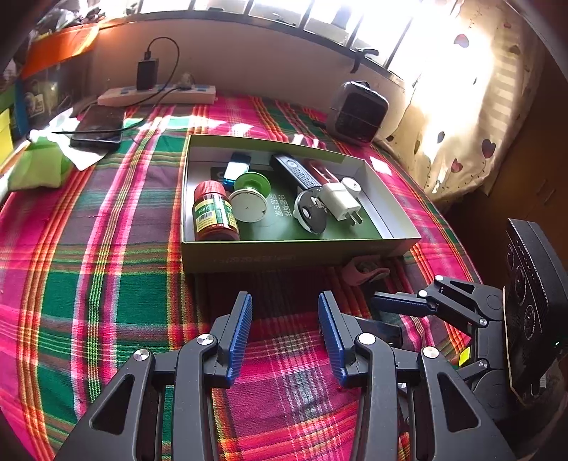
In the comparison between the small dark heater at <356, 111> and the white plug at <340, 200>, the closer to the camera is the white plug.
Depth comparison of the pink clip at <365, 271> and the red bottle at <213, 213>: the farther is the pink clip.
The range from the camera to the spot at <300, 133> is 375 mm.
The camera is separated from the green cardboard box at <294, 256> by 160 mm.
Of the spot at <110, 236> and the spot at <458, 340>, the one farther from the camera is the spot at <458, 340>.
The camera's distance to the remote at <294, 170> comes out to 228 mm.
